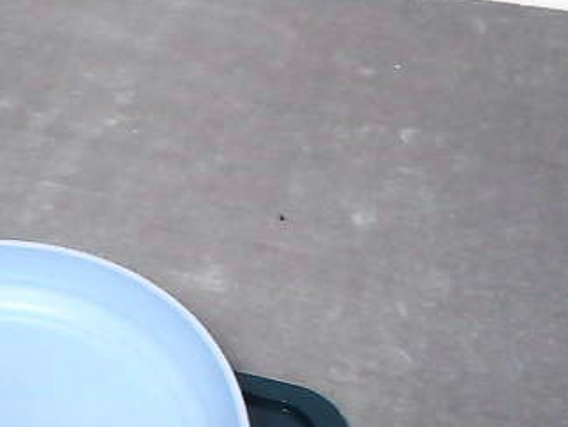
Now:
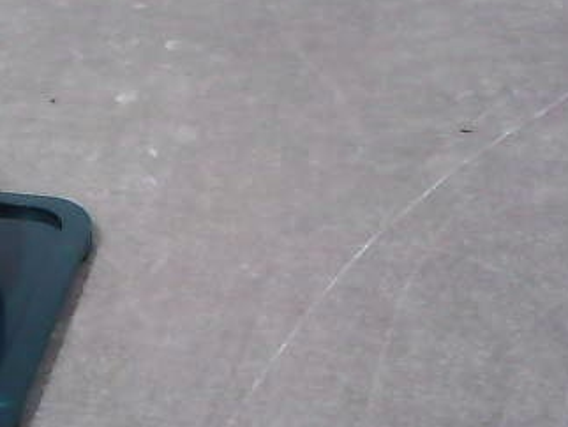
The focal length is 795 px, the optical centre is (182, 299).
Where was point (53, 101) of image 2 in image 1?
[283, 218]
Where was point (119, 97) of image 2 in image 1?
[356, 217]
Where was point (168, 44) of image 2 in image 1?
[404, 135]
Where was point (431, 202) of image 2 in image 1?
out of view
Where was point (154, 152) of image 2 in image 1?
[403, 310]
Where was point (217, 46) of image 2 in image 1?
[462, 142]
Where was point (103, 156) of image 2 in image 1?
[346, 312]
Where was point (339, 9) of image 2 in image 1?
out of view
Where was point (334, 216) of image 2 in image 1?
out of view
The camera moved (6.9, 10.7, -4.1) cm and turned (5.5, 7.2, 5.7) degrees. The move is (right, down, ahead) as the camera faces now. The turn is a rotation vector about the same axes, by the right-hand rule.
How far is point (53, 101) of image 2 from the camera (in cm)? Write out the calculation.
In image 1: (283, 218)
Lens distortion: small
Without the rotation = (283, 218) rotated by (-5.5, -7.2, -5.7) degrees = (178, 290)
Disparity in y = 290 - 101 = 189 px
Pixels from centre = 290 - 299 = -9 px
Depth = (focal length * move down - pixels from centre * move ahead) / disparity = (795 * 10.7 - (-9) * (-4.1)) / 189 = (8506.5 - 36.9) / 189 = 8469.6 / 189 = 44.8 cm
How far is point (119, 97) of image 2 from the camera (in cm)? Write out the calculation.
In image 1: (356, 217)
Lens distortion: small
Without the rotation = (356, 217) rotated by (-5.5, -7.2, -5.7) degrees = (248, 283)
Disparity in y = 283 - 97 = 186 px
Pixels from centre = 283 - 299 = -16 px
Depth = (focal length * move down - pixels from centre * move ahead) / disparity = (795 * 10.7 - (-16) * (-4.1)) / 186 = (8506.5 - 65.6) / 186 = 8440.9 / 186 = 45.4 cm
